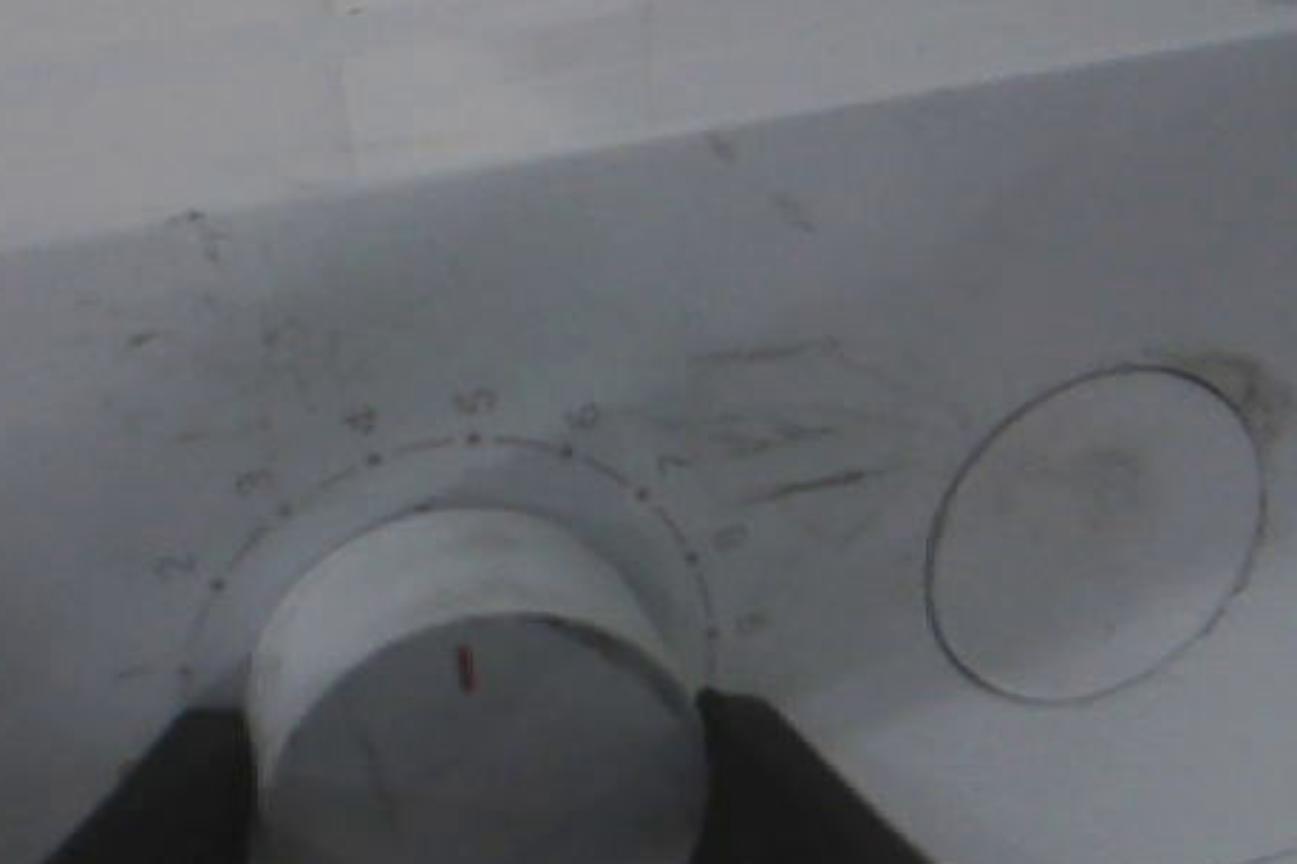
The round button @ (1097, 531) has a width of 35 mm.
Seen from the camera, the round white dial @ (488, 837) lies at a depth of 109 mm.
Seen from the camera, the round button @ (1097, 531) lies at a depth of 136 mm.
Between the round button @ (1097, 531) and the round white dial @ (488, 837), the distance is 68 mm.
